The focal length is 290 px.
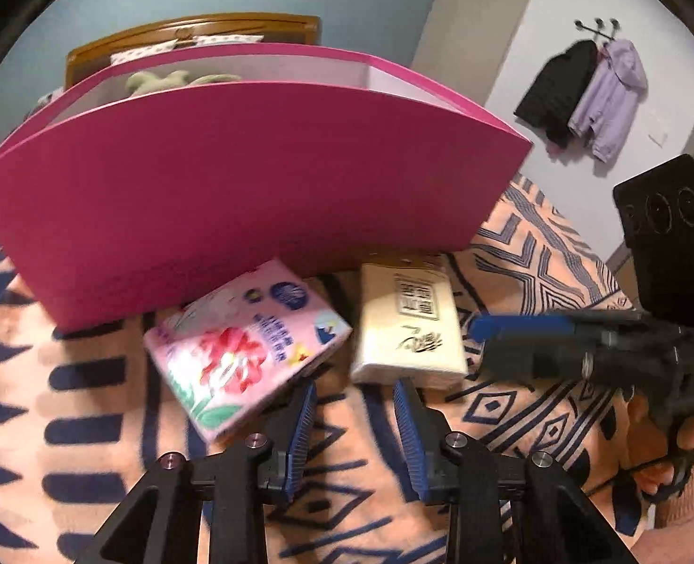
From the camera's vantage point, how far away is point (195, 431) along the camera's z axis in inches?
3.78

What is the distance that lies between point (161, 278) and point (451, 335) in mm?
140

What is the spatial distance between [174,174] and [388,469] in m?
0.143

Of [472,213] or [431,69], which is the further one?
[431,69]

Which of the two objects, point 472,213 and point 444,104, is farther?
point 444,104

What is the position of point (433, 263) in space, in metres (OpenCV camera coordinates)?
(0.050, -0.011, 0.162)

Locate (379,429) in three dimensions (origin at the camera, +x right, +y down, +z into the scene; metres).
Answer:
(0.014, 0.065, 0.117)

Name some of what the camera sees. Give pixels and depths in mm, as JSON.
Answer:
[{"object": "cream tissue pack", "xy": [409, 326], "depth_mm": 128}, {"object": "floral tissue pack", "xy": [248, 352], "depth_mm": 101}, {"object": "pink box", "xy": [242, 178], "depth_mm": 101}]

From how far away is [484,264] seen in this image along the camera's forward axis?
0.716 ft

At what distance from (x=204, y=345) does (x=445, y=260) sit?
0.169 meters

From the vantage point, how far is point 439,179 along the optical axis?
144 millimetres

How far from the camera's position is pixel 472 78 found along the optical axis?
1.436 metres

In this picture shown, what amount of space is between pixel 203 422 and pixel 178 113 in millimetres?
101

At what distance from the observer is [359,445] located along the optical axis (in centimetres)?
11.0

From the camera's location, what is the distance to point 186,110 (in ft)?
0.229

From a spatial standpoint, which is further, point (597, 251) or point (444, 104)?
point (597, 251)

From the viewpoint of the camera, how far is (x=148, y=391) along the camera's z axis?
0.330 feet

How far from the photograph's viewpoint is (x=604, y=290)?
27.0 centimetres
